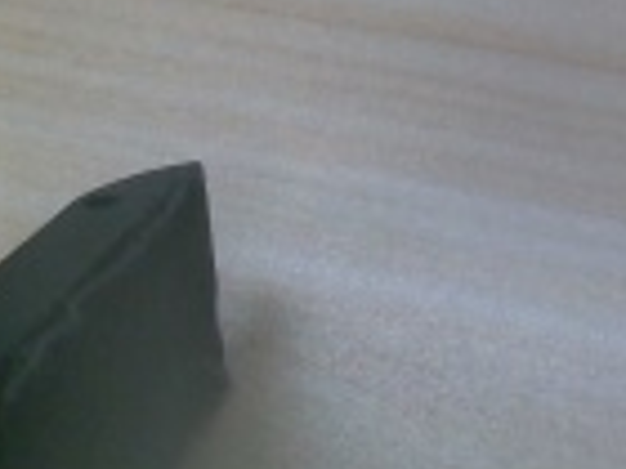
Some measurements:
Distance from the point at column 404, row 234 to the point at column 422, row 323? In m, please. 0.011 m
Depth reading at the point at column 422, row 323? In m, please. 0.106 m
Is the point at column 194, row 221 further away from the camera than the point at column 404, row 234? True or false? false
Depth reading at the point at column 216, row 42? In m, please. 0.126 m
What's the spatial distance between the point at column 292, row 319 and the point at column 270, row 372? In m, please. 0.006 m
